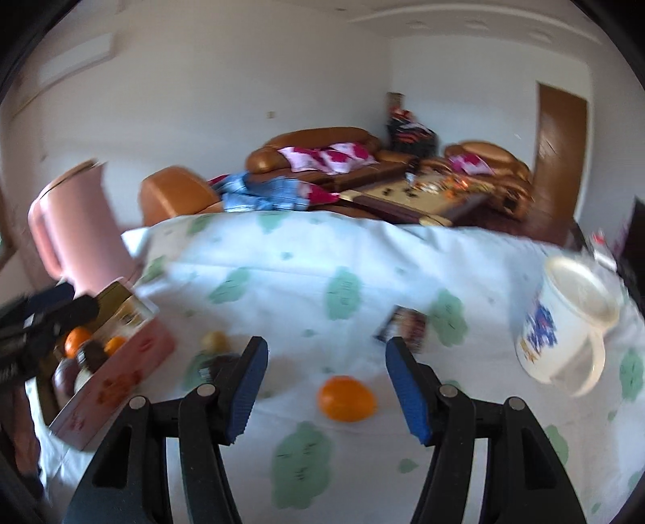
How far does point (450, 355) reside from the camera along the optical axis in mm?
203

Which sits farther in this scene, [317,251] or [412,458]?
[317,251]

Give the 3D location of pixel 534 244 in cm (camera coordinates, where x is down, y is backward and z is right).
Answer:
(-4.4, -23.9, 27.8)

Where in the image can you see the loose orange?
[346, 399]

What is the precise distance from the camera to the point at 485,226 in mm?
2159

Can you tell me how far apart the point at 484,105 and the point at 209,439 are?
4.302 meters

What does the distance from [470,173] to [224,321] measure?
322.7 cm

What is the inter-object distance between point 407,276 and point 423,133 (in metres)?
3.895

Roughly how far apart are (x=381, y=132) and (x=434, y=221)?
3219 mm

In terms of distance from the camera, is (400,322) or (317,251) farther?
(317,251)

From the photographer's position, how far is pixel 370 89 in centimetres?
307.6

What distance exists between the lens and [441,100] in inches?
113.56

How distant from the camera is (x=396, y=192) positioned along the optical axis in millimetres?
1583

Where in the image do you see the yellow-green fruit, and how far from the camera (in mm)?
(216, 340), 214 mm

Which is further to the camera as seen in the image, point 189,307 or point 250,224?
point 250,224

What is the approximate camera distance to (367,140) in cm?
312.8

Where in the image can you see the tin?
[121, 375]

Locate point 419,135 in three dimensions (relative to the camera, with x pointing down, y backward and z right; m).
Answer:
(-2.146, -3.083, 1.419)

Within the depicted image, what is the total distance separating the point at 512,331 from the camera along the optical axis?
21.2 centimetres

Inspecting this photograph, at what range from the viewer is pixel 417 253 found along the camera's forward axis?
271 millimetres
